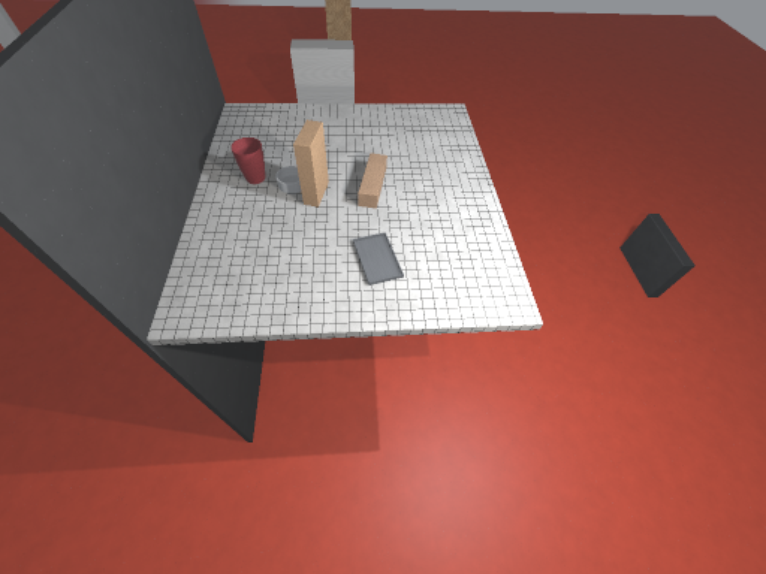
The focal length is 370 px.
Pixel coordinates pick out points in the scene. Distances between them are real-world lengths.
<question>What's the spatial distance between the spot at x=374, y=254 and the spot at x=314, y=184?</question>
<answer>0.250 meters</answer>
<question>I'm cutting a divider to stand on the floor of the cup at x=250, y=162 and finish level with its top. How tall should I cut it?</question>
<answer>0.106 meters</answer>
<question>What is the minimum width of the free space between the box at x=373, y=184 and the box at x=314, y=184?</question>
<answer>0.107 meters</answer>
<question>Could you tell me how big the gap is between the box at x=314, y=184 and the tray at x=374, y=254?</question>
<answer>0.164 meters</answer>
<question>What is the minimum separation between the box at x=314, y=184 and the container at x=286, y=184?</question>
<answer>0.018 meters</answer>
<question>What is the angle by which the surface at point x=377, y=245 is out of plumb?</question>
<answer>89 deg</answer>
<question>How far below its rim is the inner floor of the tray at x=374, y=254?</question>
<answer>0.009 meters</answer>
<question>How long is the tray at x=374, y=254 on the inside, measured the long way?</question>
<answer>0.142 meters</answer>
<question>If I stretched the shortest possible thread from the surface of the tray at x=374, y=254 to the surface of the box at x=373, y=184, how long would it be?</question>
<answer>0.104 meters</answer>
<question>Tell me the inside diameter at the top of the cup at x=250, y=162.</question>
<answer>0.077 meters</answer>
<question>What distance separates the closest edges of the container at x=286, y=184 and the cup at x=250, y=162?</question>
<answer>0.039 meters</answer>
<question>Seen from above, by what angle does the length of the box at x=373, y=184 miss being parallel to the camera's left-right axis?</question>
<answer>81 deg</answer>
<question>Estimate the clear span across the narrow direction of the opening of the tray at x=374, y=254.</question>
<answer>0.084 meters</answer>
